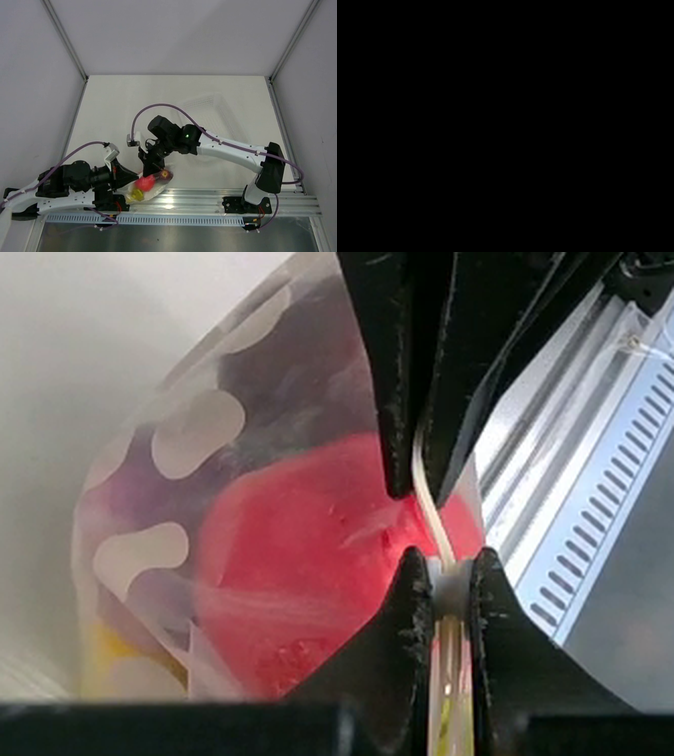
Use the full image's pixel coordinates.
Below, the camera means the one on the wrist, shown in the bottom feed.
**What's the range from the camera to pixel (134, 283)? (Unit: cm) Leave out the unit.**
40.3

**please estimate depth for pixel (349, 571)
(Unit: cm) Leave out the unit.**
18.7

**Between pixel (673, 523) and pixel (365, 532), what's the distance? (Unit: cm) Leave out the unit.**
34.0

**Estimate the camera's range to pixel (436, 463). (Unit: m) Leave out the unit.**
0.154

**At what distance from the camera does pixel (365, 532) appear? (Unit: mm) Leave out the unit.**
186

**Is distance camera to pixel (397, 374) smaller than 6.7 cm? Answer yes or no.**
No.

